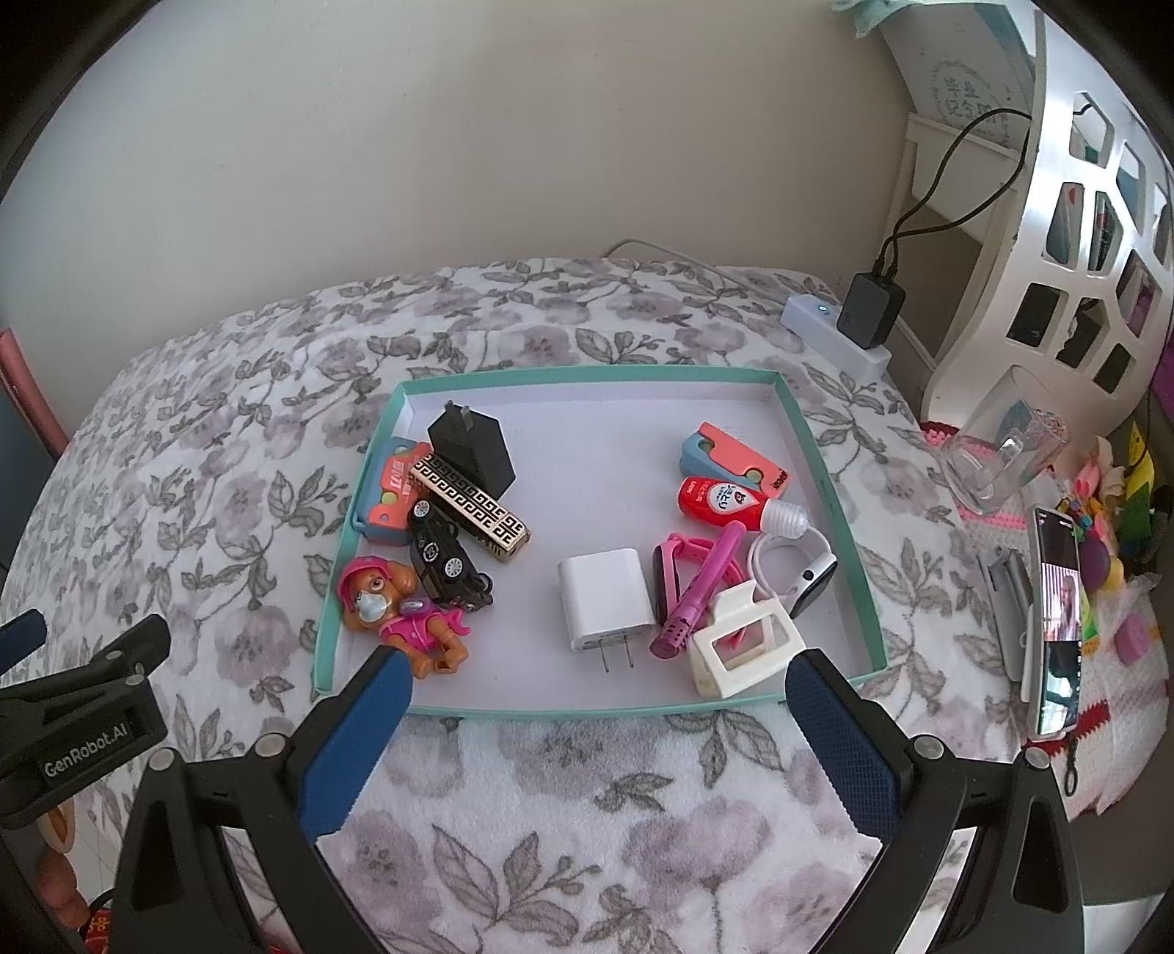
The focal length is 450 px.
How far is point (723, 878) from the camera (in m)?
0.157
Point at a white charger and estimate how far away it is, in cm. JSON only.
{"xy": [605, 591], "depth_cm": 21.5}
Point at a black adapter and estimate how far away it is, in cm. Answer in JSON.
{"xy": [874, 303], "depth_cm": 30.7}
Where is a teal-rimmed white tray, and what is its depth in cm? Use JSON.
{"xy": [593, 439], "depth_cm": 30.8}
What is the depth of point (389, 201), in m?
0.433
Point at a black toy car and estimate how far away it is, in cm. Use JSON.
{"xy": [450, 577], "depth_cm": 21.3}
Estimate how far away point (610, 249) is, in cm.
50.5
